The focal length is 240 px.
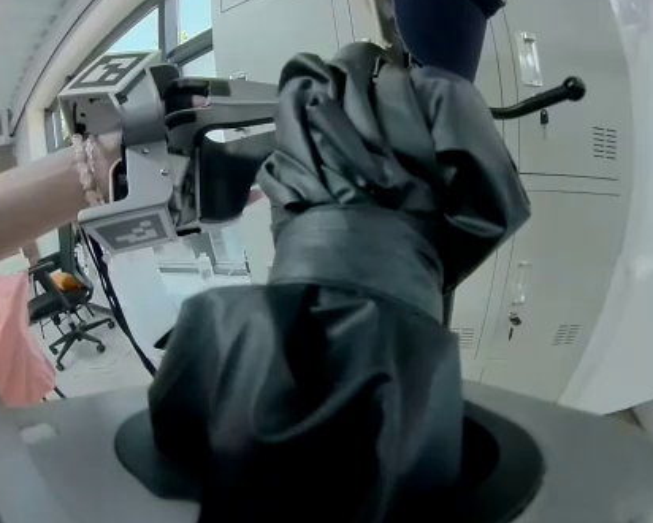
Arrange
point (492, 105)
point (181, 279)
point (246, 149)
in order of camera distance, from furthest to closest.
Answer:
1. point (181, 279)
2. point (492, 105)
3. point (246, 149)

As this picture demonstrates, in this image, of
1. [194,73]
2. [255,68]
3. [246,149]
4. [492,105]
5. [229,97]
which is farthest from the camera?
[194,73]

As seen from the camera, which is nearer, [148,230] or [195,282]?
[148,230]

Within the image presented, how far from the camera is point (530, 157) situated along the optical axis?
334 mm

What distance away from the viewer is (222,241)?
1.606m

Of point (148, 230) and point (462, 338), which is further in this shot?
point (462, 338)

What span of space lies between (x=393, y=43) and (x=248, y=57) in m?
0.407

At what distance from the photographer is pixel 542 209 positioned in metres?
0.359

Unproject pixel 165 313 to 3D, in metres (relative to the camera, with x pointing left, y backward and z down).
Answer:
(1.075, -1.413, 0.351)

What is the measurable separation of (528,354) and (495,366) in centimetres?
9.0

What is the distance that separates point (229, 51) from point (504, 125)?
1.907ft

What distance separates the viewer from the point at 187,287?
1.510 meters

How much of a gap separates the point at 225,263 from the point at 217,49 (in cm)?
141.4

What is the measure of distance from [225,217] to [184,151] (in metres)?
0.064

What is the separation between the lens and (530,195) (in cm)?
35.8

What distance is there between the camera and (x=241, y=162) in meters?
0.193

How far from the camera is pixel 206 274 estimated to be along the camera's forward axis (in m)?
1.392

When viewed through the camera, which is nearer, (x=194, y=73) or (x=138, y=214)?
(x=138, y=214)

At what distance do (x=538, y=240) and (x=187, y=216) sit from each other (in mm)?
568

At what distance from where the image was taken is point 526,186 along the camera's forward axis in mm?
354

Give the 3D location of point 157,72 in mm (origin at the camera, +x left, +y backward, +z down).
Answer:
(120, -120, -134)

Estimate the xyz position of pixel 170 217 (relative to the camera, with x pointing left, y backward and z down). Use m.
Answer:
(0.101, -0.138, -0.028)

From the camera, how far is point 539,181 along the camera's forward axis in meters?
0.343
